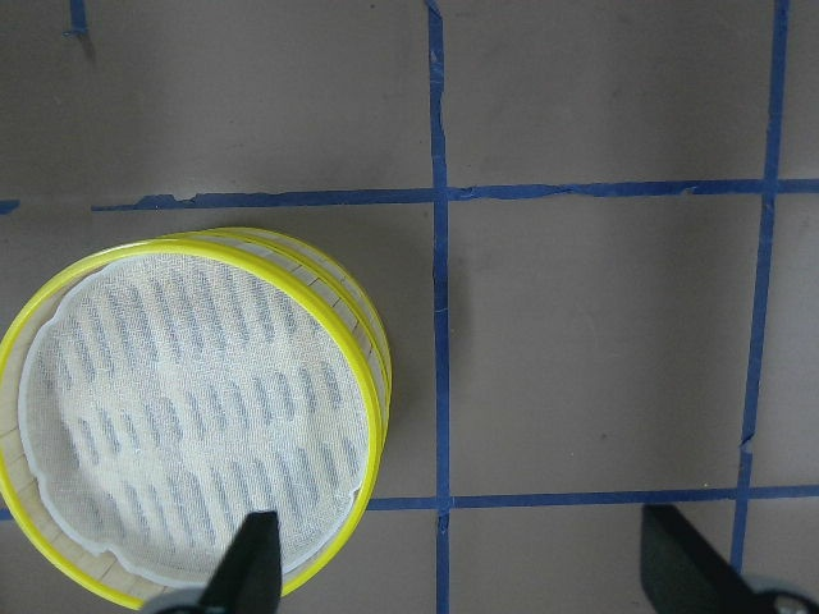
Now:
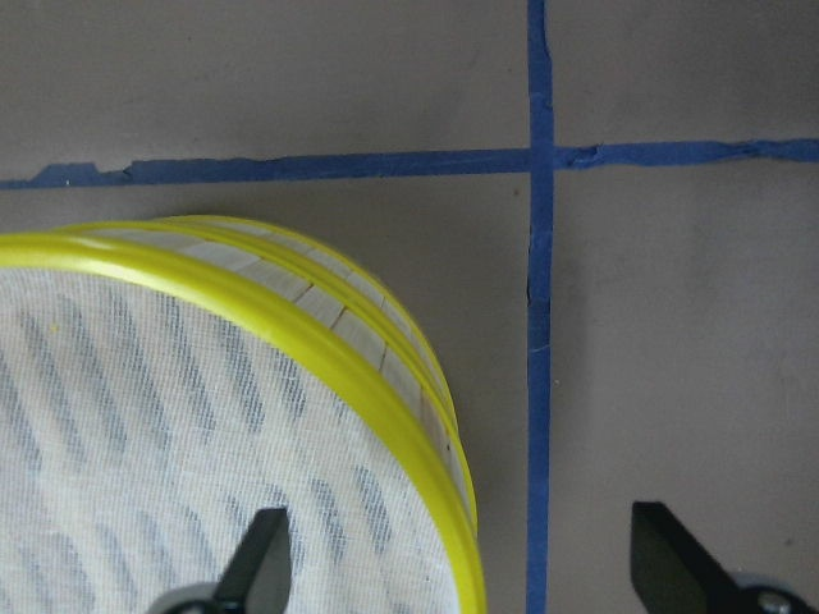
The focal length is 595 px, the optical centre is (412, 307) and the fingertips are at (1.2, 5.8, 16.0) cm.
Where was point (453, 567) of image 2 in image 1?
[368, 414]
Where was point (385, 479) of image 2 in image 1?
[337, 367]
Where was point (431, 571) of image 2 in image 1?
[360, 417]
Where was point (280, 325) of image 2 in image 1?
[283, 282]
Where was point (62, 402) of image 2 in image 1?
[170, 325]
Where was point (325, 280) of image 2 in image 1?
[308, 264]
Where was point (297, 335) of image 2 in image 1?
[292, 287]
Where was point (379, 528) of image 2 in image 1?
[334, 395]
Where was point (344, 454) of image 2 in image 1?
[316, 354]
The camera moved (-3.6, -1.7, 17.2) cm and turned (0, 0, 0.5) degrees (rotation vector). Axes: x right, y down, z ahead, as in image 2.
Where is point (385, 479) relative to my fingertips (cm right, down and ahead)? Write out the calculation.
Match in image 1: (337, 367)
Lens distortion: small
Corrected for the turn = (337, 367) rotated by (0, 0, -0.5) degrees = (338, 368)
Parallax in y = 368 − 479 = -111 px
Pixels from centre = 368 − 307 = 61 px
Depth = (focal length × move down − pixels from centre × move ahead) ÷ parallax = (595 × (-1.7) − 61 × 17.2) ÷ (-111) = (-1011.5 − 1049.2) ÷ (-111) = -2060.7 ÷ (-111) = 18.6 cm
Right of the camera = (x − centre x) × depth ÷ focal length = (385 − 412) × 18.6 ÷ 595 = -0.8 cm
Down from the camera = (y − centre y) × depth ÷ focal length = (479 − 307) × 18.6 ÷ 595 = 5.4 cm
Offset = (right, down, depth) − fingertips = (-0.8, 5.4, 18.6) − (1.2, 5.8, 16.0) = (-2.0, -0.4, 2.6) cm
If I closed now, would that point be between the fingertips? no
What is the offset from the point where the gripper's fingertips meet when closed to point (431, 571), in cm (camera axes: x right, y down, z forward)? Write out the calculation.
Match in image 1: (360, 417)
Lens distortion: small
Corrected for the turn = (360, 417) rotated by (0, 0, -0.5) degrees = (361, 417)
Parallax in y = 417 − 571 = -154 px
Pixels from centre = 417 − 307 = 110 px
Depth = (focal length × move down − pixels from centre × move ahead) ÷ parallax = (595 × (-1.7) − 110 × 17.2) ÷ (-154) = (-1011.5 − 1892) ÷ (-154) = -2903.5 ÷ (-154) = 18.9 cm
Right of the camera = (x − centre x) × depth ÷ focal length = (431 − 412) × 18.9 ÷ 595 = 0.6 cm
Down from the camera = (y − centre y) × depth ÷ focal length = (571 − 307) × 18.9 ÷ 595 = 8.4 cm
Offset = (right, down, depth) − fingertips = (0.6, 8.4, 18.9) − (1.2, 5.8, 16.0) = (-0.6, 2.6, 2.9) cm
If I closed now, would that point be between the fingertips? no
